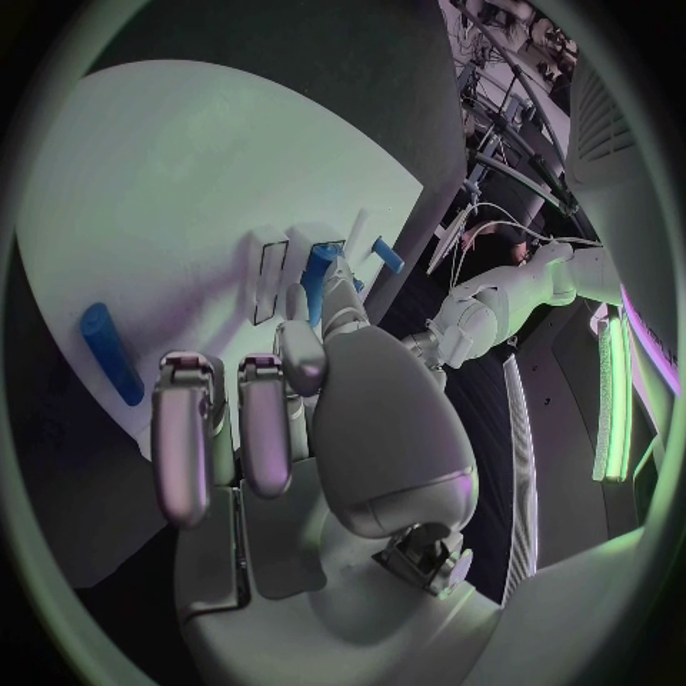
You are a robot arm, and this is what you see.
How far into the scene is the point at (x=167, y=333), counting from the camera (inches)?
Roughly 3.3 in
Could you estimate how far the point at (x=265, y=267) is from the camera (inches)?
Roughly 4.2 in
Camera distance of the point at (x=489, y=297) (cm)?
Roughly 26.9 cm
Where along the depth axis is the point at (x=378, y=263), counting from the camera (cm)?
Roughly 29.0 cm
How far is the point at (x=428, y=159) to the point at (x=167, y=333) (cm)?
Roughly 32.6 cm
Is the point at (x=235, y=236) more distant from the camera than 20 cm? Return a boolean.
False
